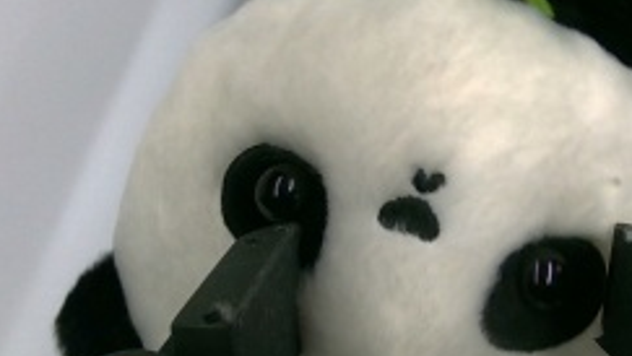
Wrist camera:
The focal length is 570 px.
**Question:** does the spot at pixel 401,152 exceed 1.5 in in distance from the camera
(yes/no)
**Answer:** yes

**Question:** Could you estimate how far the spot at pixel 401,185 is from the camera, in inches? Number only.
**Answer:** 3.3

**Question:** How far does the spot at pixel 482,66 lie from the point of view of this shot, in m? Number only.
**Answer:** 0.084

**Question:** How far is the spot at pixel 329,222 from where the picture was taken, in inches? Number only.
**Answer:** 3.6

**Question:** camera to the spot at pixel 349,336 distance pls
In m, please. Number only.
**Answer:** 0.087

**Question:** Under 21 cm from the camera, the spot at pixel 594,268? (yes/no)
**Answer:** yes

